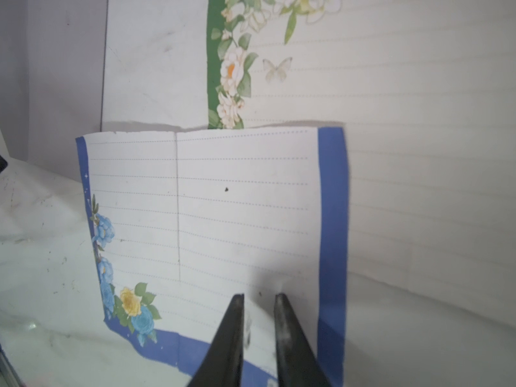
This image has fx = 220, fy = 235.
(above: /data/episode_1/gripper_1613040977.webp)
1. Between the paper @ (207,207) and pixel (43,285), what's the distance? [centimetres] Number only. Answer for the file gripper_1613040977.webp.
22.4
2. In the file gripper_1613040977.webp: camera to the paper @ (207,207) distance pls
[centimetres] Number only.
10.9
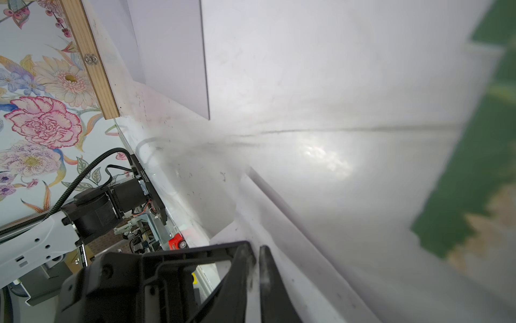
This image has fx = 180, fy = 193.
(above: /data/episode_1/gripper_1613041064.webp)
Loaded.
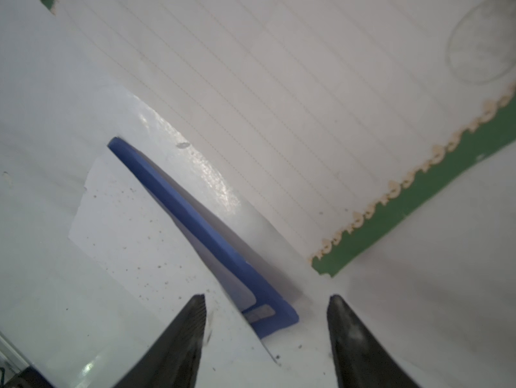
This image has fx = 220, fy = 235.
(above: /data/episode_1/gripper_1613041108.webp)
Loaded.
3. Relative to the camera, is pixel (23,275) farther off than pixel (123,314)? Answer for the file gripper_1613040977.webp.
Yes.
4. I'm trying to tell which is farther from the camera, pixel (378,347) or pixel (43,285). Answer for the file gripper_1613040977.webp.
pixel (43,285)
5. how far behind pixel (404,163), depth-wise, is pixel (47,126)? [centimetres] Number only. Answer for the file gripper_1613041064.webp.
46.6
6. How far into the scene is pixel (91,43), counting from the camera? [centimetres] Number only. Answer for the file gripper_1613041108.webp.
9.8
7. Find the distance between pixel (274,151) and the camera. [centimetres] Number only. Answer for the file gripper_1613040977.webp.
9.0
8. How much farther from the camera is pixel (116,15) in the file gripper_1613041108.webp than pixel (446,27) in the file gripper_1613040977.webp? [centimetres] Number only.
2.8
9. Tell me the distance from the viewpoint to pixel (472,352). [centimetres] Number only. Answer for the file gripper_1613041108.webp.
10.0
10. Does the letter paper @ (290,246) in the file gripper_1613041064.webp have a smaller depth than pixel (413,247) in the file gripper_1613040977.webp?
No.
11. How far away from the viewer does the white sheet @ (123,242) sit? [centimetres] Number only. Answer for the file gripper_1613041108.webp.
13.8
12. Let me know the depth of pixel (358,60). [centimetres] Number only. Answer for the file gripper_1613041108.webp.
7.1
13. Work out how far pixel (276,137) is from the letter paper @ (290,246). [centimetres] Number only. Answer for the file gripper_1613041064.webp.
5.6
